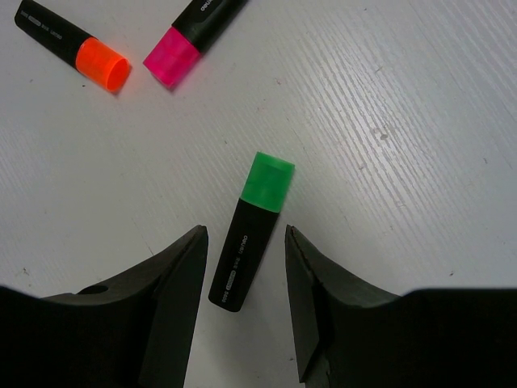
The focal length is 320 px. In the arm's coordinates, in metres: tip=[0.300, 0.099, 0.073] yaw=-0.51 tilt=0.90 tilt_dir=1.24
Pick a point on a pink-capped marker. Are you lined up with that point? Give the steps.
Pink-capped marker: pixel (193, 37)
Going straight down, the gripper lands at: (266, 225)
Offset right in the image: about -0.050 m
Offset up in the image: about 0.122 m
Image right, in the arm's axes = (cos(yaw), sin(yaw)) = (cos(-0.51), sin(-0.51)) = (0.873, -0.488)
Image up, in the arm's axes = (-sin(yaw), cos(yaw)) = (0.488, 0.873)
Move = offset right * image right + offset up * image up = -0.050 * (0.873, -0.488) + 0.122 * (0.488, 0.873) = (0.016, 0.131) m
Target = tip + move = (0.300, 0.099) + (0.016, 0.131) = (0.316, 0.230) m
Distance to move = sqrt(0.016^2 + 0.131^2) = 0.132 m
Lined up (within 0.02 m)? 0.132 >= 0.02, so no
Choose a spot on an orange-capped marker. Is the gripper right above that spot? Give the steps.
Orange-capped marker: pixel (73, 48)
Going straight down, the gripper lands at: (266, 225)
Offset right in the image: about -0.143 m
Offset up in the image: about 0.123 m
Image right, in the arm's axes = (cos(yaw), sin(yaw)) = (cos(-0.51), sin(-0.51)) = (0.873, -0.488)
Image up, in the arm's axes = (-sin(yaw), cos(yaw)) = (0.488, 0.873)
Move = offset right * image right + offset up * image up = -0.143 * (0.873, -0.488) + 0.123 * (0.488, 0.873) = (-0.065, 0.177) m
Target = tip + move = (0.300, 0.099) + (-0.065, 0.177) = (0.235, 0.276) m
Distance to move = sqrt((-0.065)^2 + 0.177^2) = 0.189 m
Lined up (within 0.02 m)? 0.189 >= 0.02, so no
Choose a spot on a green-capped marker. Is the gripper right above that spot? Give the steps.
Green-capped marker: pixel (250, 242)
Going straight down, the gripper lands at: (266, 225)
Offset right in the image: about -0.010 m
Offset up in the image: about -0.011 m
Image right, in the arm's axes = (cos(yaw), sin(yaw)) = (cos(-0.51), sin(-0.51)) = (0.873, -0.488)
Image up, in the arm's axes = (-sin(yaw), cos(yaw)) = (0.488, 0.873)
Move = offset right * image right + offset up * image up = -0.010 * (0.873, -0.488) + (-0.011) * (0.488, 0.873) = (-0.014, -0.005) m
Target = tip + move = (0.300, 0.099) + (-0.014, -0.005) = (0.286, 0.094) m
Distance to move = sqrt((-0.014)^2 + (-0.005)^2) = 0.015 m
Lined up (within 0.02 m)? 0.015 < 0.02, so yes
